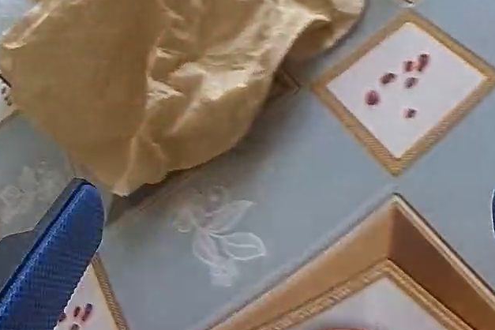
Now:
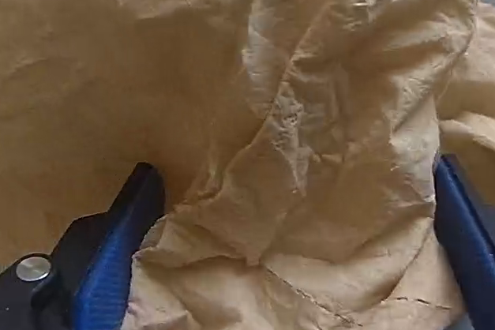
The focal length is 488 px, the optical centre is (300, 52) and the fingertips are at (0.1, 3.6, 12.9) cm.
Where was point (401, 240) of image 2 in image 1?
[256, 14]
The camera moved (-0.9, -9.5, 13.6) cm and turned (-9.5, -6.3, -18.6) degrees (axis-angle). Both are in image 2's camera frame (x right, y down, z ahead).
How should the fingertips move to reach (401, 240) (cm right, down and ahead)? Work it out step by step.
Same point in image 1: (256, 14)
Lens distortion: large, but it mostly cancels out here
Without the rotation = (256, 14) rotated by (9.5, 6.3, 18.6) degrees = (337, -71)
Shift in y = -71 - 240 = -311 px
Pixels from centre = -71 - 52 = -123 px
Depth = (focal length * move down - pixels from centre * move ahead) / shift = (488 * (-9.5) - (-123) * 13.6) / (-311) = (-4636 - (-1672.8)) / (-311) = -2963.2 / (-311) = 9.5 cm
Right of the camera: about 2.1 cm
Down from the camera: about 4.0 cm
Offset = (right, down, depth) - fingertips = (2.1, 4.0, 9.5) - (0.1, 3.6, 12.9) = (2.0, 0.4, -3.4) cm
Between the fingers? maybe
